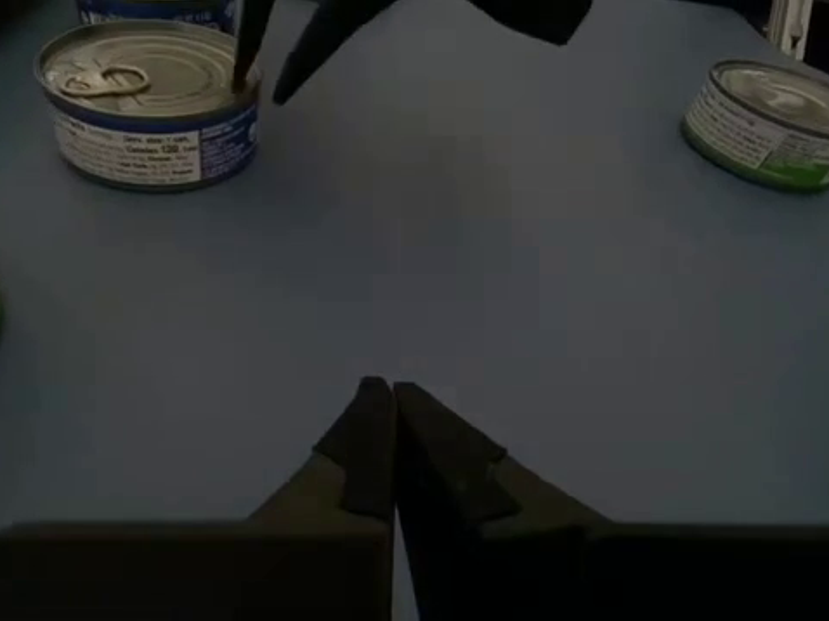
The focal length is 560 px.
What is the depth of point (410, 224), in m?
0.227
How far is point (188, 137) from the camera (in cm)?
20.8
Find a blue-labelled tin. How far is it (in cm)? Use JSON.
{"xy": [150, 101], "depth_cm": 20.7}
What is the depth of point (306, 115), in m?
0.274
